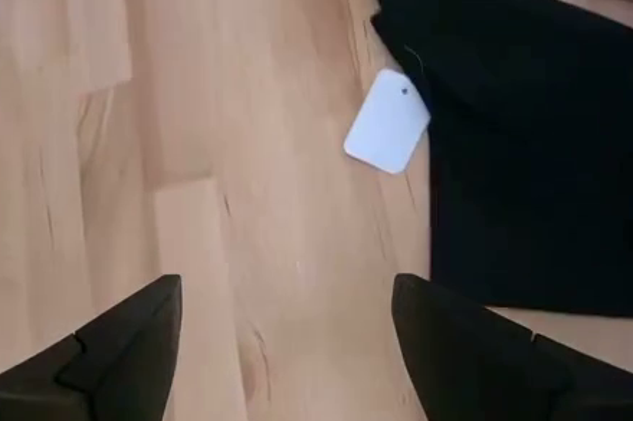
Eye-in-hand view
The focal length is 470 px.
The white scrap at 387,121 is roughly 4 cm across.
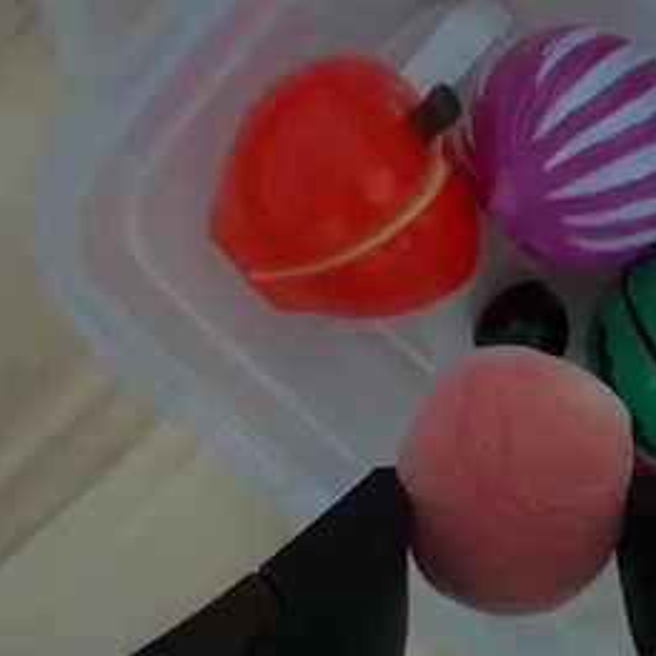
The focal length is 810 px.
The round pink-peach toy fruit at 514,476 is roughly 3 cm across.
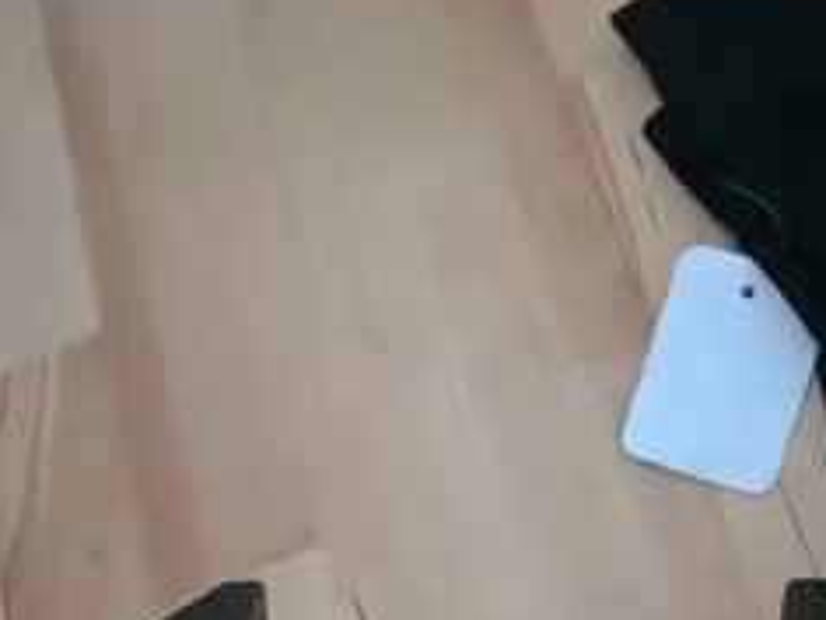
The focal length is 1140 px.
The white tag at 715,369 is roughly 4 cm across.
